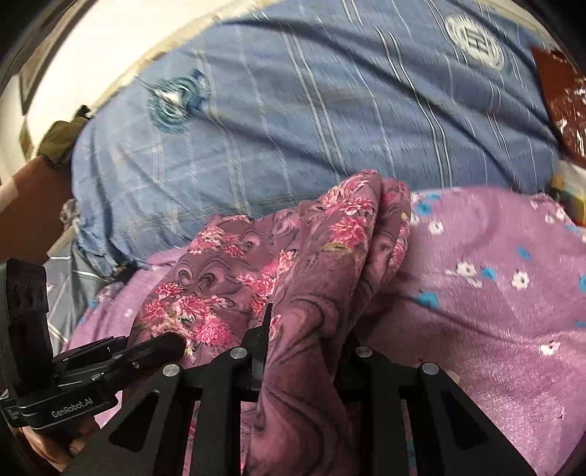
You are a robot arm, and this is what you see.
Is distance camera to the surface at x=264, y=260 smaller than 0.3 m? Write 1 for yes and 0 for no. 1
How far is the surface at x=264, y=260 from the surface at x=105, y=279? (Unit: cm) 49.9 cm
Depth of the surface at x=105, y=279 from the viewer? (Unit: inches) 16.1 in
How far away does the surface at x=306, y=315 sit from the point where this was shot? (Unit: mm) 74 mm
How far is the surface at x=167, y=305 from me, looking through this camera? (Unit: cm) 15.1 cm
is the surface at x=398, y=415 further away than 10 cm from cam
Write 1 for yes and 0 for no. 0
